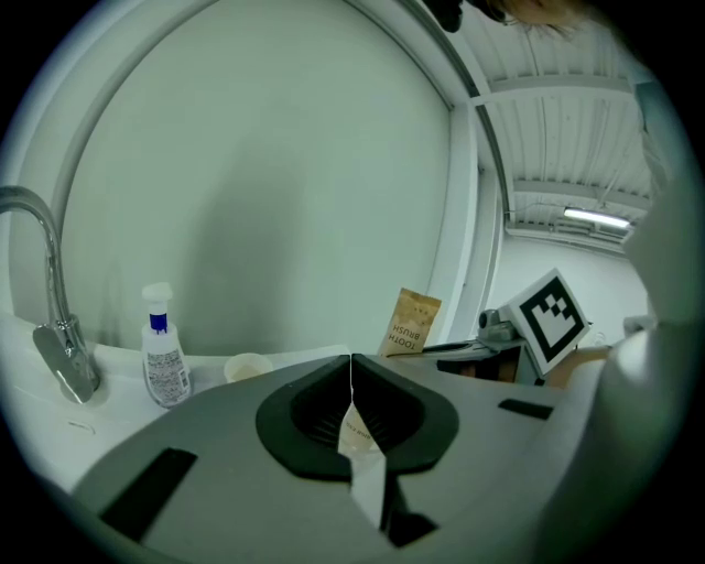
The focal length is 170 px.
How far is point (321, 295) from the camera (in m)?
0.507
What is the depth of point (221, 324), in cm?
33.8
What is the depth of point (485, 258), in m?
1.431
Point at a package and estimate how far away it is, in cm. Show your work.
Pixel: (414, 312)
Edge pixels: (391, 320), (428, 334)
Size in pixels = √((428 − 391)² + (334 − 320)²) = 40 px
Actual size ≈ 4.1 cm
Distance from the camera = focal length × actual size ÷ size in pixels = 170 × 4.1 ÷ 40 = 17.4 cm
